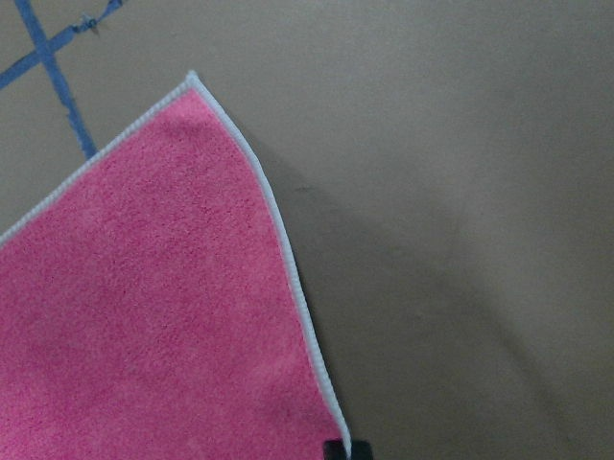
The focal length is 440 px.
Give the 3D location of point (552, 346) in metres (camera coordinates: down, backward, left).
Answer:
(0.060, -0.225, -0.124)

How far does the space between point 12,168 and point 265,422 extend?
23.2 centimetres

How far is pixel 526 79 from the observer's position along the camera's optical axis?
0.24m

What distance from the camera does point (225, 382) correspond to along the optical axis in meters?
0.24

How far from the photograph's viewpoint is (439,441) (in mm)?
232

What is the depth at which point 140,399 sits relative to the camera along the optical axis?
0.25m

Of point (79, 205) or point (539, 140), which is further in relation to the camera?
point (79, 205)

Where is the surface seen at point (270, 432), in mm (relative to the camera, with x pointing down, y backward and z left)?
(106, -229, 20)

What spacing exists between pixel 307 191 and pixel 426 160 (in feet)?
0.22

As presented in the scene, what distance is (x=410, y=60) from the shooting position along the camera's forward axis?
0.814 feet

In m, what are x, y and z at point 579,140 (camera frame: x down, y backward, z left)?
(-0.046, -0.229, -0.141)

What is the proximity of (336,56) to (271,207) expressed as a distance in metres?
0.10

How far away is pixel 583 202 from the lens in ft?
0.75

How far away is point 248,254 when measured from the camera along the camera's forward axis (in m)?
0.25

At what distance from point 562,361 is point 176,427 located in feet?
0.68

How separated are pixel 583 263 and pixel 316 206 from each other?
0.14 m

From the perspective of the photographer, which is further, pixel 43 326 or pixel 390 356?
pixel 43 326

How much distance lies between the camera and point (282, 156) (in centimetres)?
25.8

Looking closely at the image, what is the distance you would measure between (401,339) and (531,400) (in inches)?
2.77

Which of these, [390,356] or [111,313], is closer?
[390,356]

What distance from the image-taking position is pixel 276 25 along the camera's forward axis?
0.868 feet
